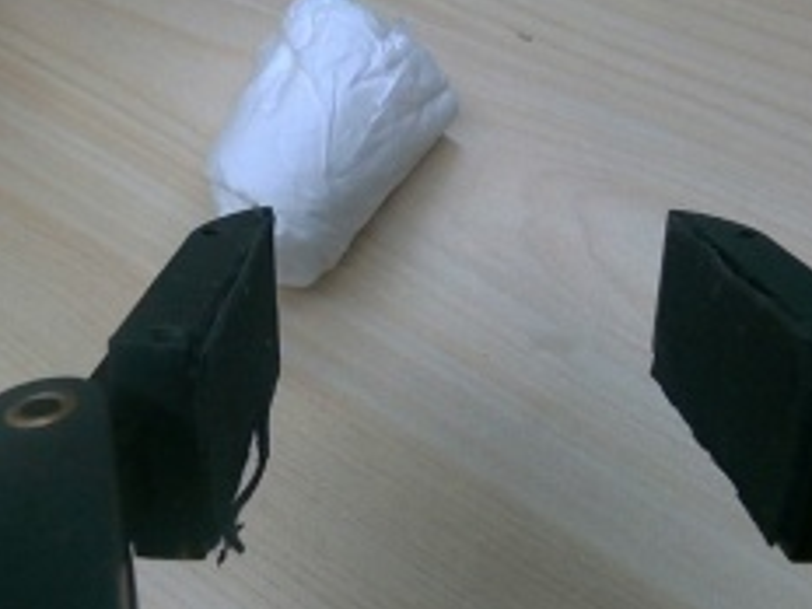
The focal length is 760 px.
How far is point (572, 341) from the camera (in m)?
0.166
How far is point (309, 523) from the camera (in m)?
0.151
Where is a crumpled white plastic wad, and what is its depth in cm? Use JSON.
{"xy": [337, 127], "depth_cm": 15.6}
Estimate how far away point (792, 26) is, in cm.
20.8
